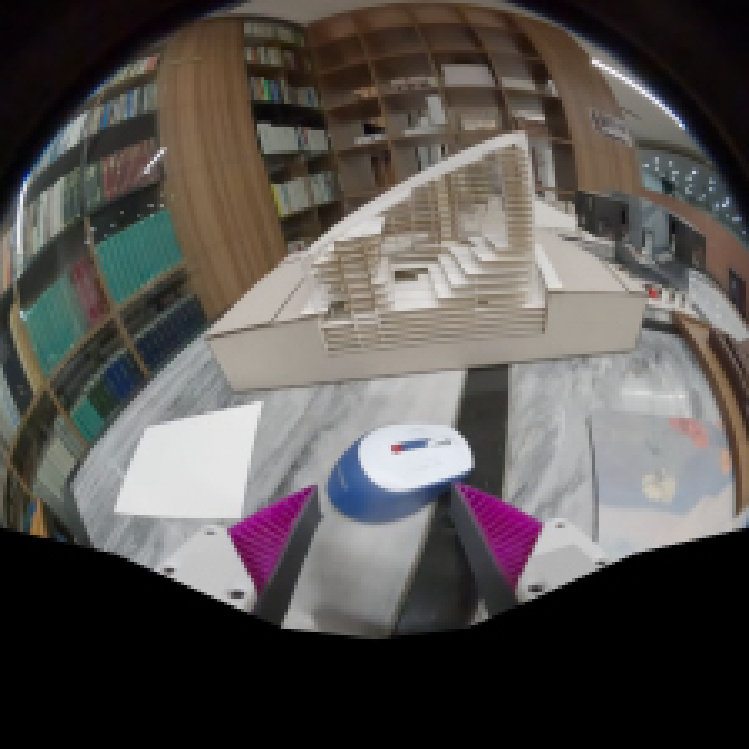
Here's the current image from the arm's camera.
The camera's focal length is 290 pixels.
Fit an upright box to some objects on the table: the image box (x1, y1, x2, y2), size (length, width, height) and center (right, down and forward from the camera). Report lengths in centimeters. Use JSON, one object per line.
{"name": "blue and white mouse", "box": [328, 425, 475, 522], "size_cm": [10.1, 5.9, 3.6], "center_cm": [1.7, 7.2, 20.2]}

